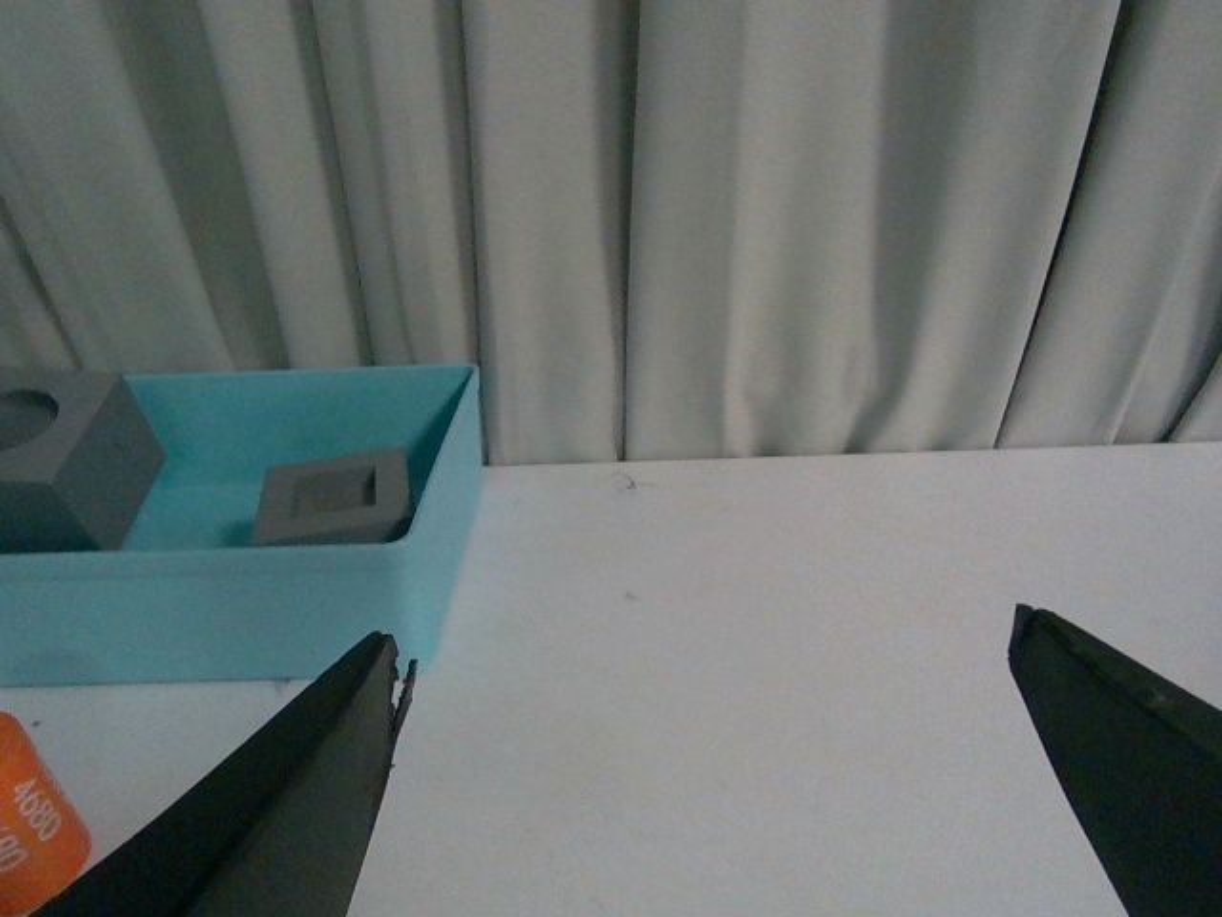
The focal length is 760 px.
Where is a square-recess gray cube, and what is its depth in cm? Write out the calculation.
Location: (354, 497)
Edge pixels: (260, 503), (408, 494)
Apparent size = √((408 - 260)² + (503 - 494)²) = 148 px
True size ≈ 9.3 cm
Distance from the camera = focal length · true size / apparent size = 760 · 9.3 / 148 = 47.8 cm
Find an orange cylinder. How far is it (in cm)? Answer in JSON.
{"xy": [44, 835], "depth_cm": 33.0}
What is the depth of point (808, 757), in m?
0.401
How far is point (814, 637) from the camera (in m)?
0.479
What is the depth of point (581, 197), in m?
0.535
